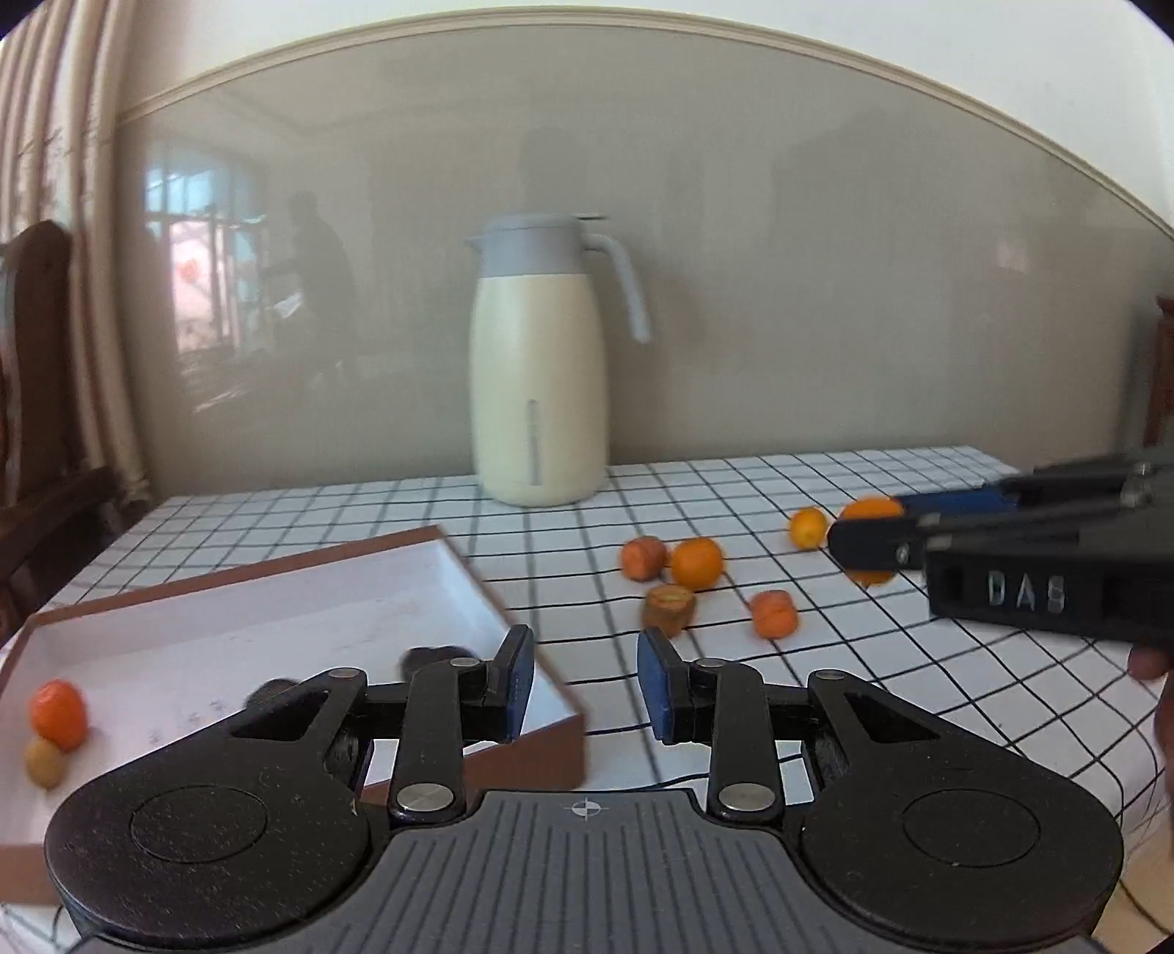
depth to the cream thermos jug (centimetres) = 46.3
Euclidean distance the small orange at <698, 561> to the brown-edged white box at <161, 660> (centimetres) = 37.5
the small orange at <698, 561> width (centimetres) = 3.7
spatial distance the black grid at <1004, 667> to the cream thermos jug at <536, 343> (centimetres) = 44.2
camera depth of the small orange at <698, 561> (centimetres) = 36.4
